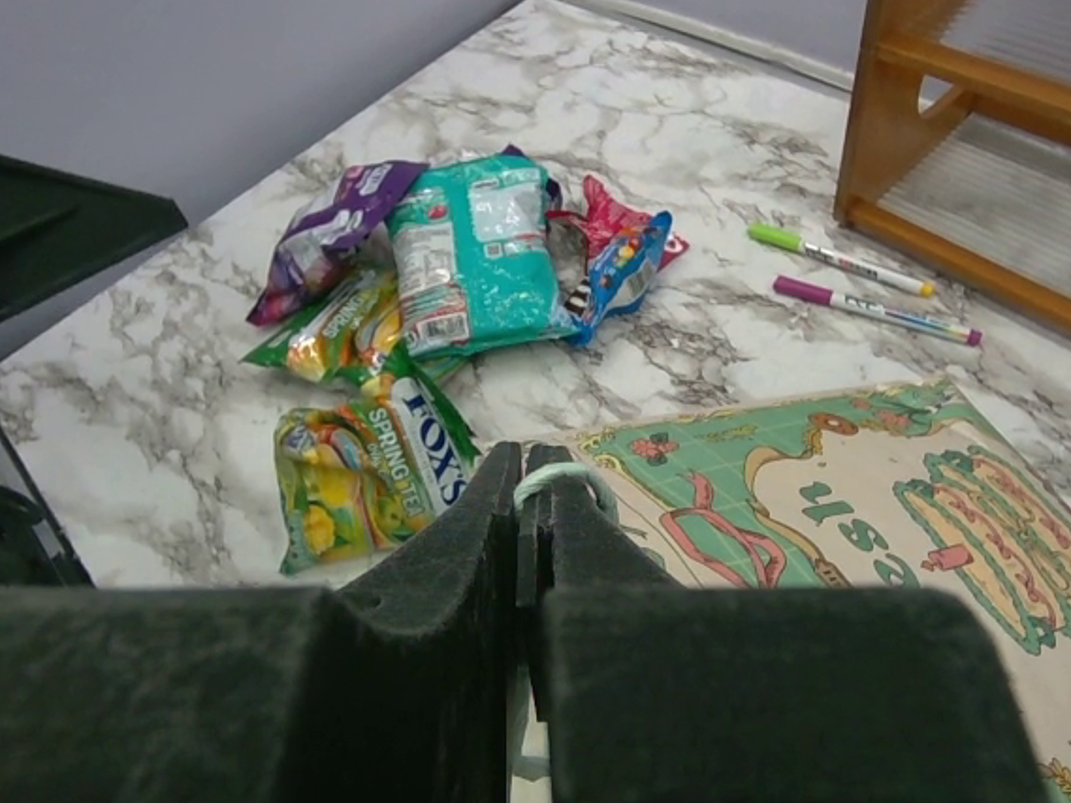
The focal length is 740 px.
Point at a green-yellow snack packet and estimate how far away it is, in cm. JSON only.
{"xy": [367, 471], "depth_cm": 44.4}
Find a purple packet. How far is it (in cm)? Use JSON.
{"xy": [319, 245], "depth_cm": 53.9}
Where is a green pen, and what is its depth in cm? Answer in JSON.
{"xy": [761, 232], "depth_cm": 57.7}
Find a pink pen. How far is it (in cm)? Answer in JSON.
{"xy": [787, 286], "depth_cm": 54.0}
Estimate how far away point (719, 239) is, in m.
0.589
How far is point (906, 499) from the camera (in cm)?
26.1
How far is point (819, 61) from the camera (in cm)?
70.2
